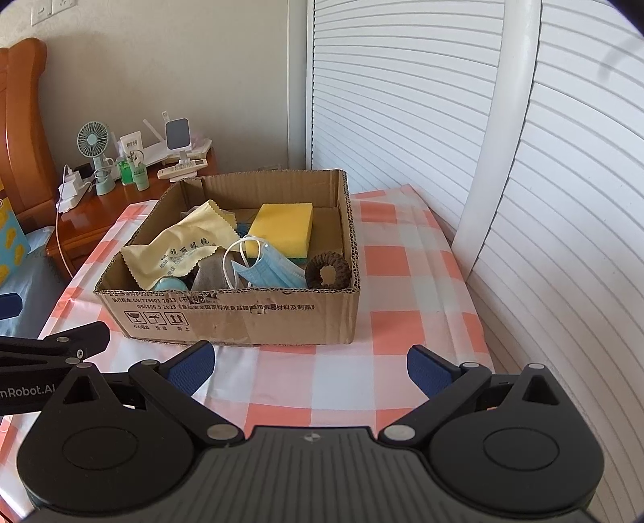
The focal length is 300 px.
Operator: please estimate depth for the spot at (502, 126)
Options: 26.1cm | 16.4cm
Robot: 26.1cm
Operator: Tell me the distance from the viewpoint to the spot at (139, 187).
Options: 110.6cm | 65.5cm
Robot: 65.5cm
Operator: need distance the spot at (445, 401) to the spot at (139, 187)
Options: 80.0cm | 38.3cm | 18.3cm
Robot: 80.0cm
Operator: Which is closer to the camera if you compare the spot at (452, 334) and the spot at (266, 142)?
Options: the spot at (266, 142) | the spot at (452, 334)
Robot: the spot at (452, 334)
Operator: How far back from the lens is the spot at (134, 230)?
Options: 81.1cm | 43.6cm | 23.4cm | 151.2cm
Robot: 43.6cm
